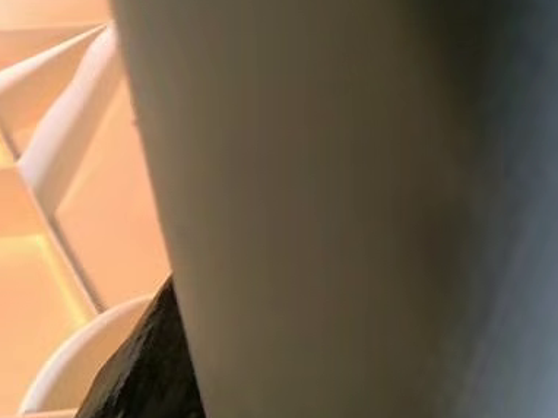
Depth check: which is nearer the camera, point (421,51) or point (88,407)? Point (421,51).
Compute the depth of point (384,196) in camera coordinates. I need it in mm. 49 mm.
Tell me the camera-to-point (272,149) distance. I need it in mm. 51 mm.
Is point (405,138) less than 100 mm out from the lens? Yes.
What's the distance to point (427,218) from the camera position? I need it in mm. 49 mm.
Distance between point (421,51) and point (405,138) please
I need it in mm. 7 mm.
